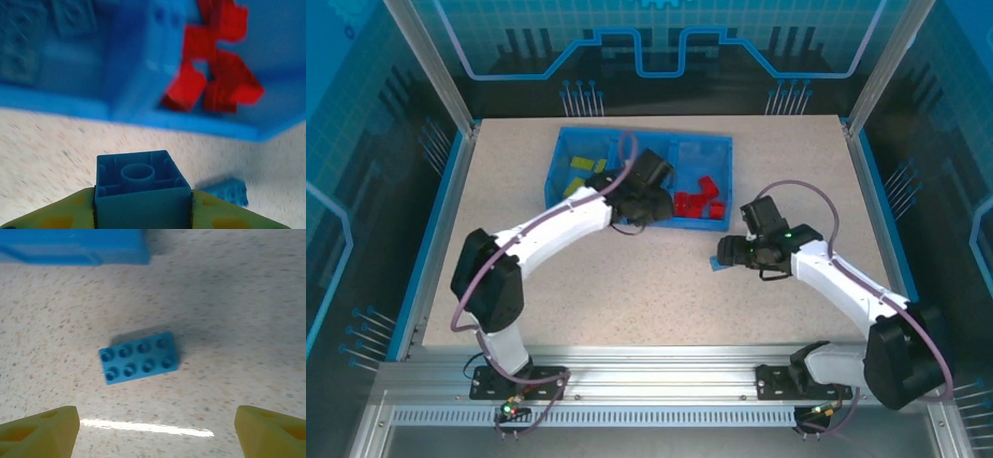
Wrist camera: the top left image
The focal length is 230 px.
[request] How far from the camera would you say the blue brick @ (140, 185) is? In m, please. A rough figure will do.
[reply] The camera is 0.08 m from the blue brick @ (140, 185).
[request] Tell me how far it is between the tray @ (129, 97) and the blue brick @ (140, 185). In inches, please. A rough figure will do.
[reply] I get 3 in.
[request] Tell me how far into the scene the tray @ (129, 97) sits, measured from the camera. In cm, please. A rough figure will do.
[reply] 15 cm, roughly.
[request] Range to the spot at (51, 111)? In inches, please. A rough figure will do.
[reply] Its depth is about 6 in.
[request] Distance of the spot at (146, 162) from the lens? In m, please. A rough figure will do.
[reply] Its depth is about 0.10 m.
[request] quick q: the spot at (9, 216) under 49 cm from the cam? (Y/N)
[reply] Y
